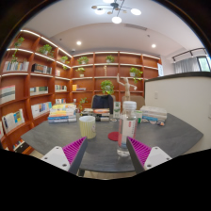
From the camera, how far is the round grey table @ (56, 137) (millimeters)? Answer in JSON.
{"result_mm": 348}
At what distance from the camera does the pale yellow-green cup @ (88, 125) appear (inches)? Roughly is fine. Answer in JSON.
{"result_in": 14}
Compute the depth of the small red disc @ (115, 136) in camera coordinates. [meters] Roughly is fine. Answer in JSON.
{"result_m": 0.39}
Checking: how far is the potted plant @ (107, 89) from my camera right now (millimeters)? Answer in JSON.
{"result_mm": 2482}
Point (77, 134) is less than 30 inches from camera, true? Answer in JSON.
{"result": true}
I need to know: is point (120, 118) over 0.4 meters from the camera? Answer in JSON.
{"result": false}
